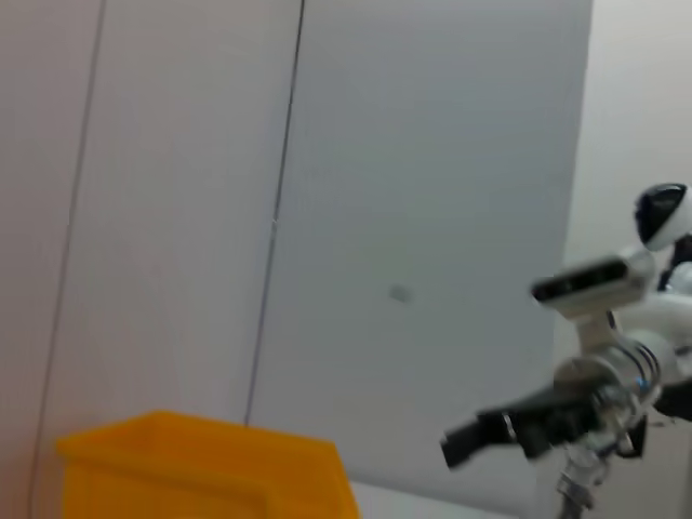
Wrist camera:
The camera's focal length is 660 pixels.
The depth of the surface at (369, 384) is 91.6 centimetres.
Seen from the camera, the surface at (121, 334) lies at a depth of 61.2 centimetres.
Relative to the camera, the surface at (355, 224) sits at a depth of 94.6 centimetres.
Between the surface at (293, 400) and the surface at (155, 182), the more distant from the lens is the surface at (293, 400).
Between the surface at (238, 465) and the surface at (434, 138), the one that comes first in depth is the surface at (238, 465).
